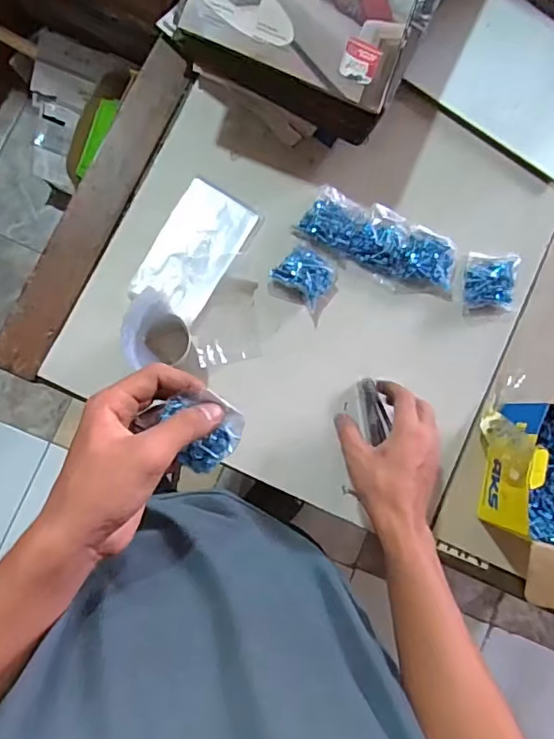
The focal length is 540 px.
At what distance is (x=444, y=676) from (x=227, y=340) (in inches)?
15.02

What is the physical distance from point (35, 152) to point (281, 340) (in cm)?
92.6

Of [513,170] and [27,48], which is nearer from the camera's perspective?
[513,170]

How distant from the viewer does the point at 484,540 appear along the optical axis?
670 millimetres

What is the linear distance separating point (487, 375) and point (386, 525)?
0.905 ft

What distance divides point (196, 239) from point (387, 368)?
0.273m

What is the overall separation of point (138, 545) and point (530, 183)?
63.0 cm

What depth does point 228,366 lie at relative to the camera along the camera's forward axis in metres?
0.612

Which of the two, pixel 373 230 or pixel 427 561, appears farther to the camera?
pixel 373 230

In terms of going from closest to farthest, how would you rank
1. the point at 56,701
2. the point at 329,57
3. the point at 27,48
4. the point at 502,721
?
the point at 56,701 → the point at 502,721 → the point at 329,57 → the point at 27,48

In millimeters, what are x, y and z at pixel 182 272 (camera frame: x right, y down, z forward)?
(-104, -107, 598)

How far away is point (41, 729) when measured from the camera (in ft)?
0.773

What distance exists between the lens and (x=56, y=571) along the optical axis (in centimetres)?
31.8

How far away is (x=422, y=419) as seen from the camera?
542 mm

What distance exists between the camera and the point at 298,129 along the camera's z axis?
62.2 cm

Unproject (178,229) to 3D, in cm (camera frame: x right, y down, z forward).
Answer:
(-11.1, -15.8, 60.9)

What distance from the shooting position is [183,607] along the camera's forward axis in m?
0.333

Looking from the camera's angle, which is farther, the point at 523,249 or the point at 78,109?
the point at 78,109

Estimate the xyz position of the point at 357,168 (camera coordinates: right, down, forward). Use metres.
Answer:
(0.095, -0.238, 0.642)

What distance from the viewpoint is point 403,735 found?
280mm

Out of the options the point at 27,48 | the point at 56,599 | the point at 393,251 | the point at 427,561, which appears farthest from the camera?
the point at 27,48

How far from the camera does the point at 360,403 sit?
62.8 cm

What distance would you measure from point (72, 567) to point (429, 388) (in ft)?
1.542
